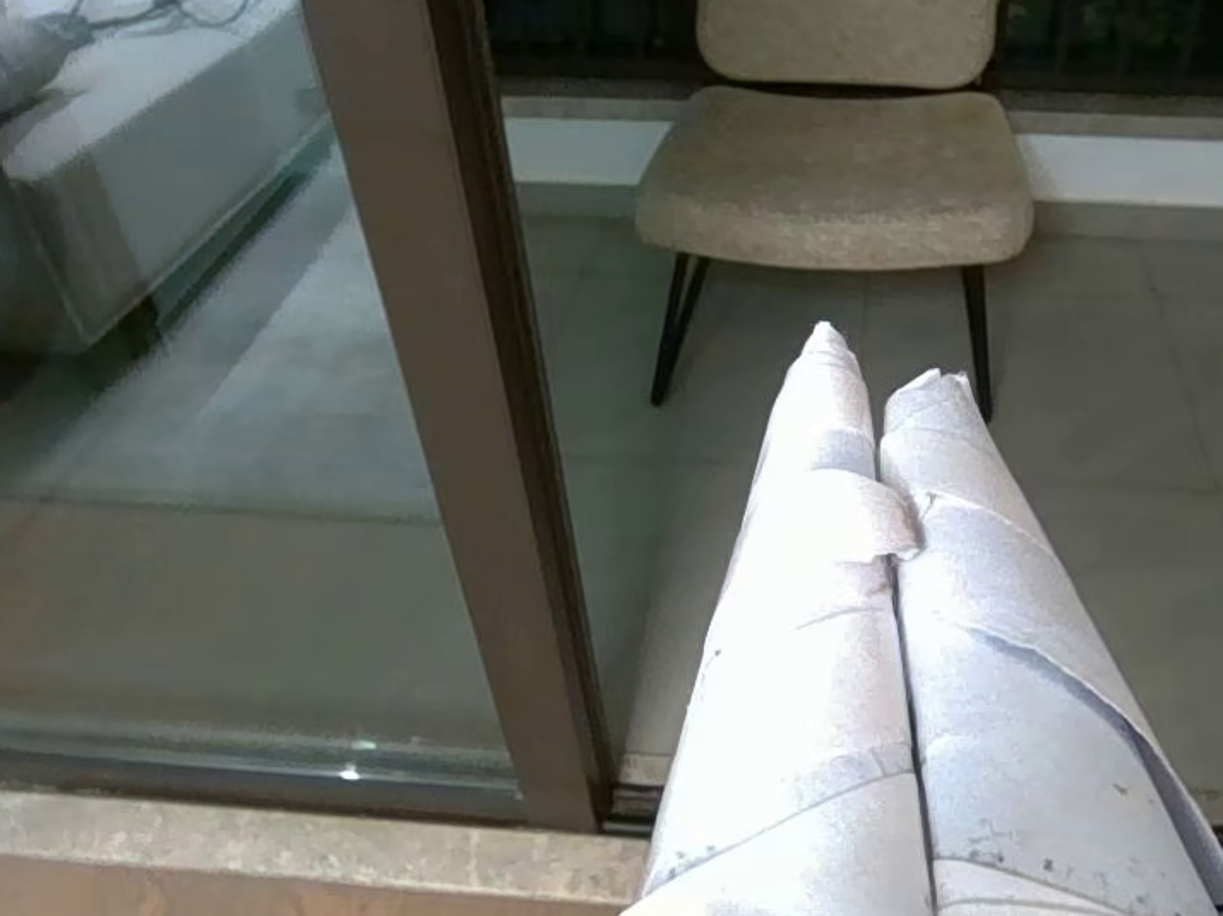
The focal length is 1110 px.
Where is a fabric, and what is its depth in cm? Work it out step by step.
Pixel: (795, 180)
Edge pixels: (645, 175), (1027, 183)
Span in pixels = √((1027 − 645)² + (183 − 175)²) = 382 px
Physical span ≈ 62.0 cm
Depth = focal length × physical span / span in pixels = 1110 × 62.0 / 382 = 180.2 cm
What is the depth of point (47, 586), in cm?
112.9
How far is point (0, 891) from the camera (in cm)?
124.2
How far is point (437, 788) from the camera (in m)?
1.29
